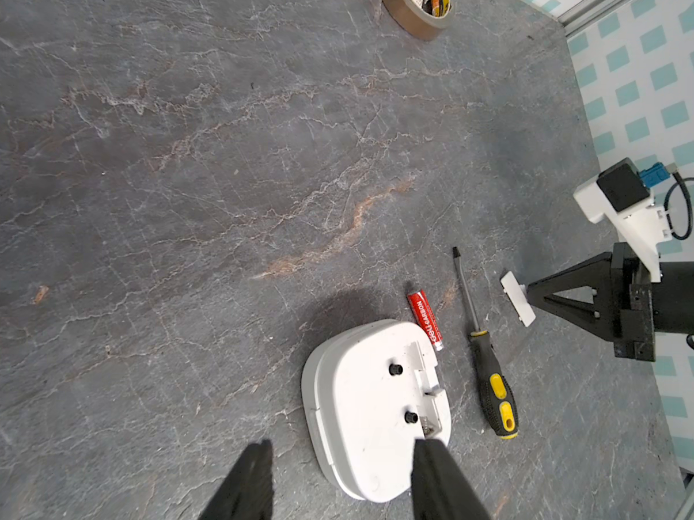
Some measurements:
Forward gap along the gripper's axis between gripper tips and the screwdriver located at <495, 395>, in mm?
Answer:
174 mm
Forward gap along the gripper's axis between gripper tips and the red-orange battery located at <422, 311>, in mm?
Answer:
191 mm
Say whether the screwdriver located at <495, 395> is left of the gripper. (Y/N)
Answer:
N
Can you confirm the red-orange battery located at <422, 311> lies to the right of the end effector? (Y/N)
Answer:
Y
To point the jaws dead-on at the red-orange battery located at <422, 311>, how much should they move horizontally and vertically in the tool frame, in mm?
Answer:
68 mm right; 94 mm down
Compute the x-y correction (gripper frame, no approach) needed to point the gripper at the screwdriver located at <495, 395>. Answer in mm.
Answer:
133 mm right; 162 mm down
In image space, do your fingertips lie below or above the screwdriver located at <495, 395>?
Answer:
below
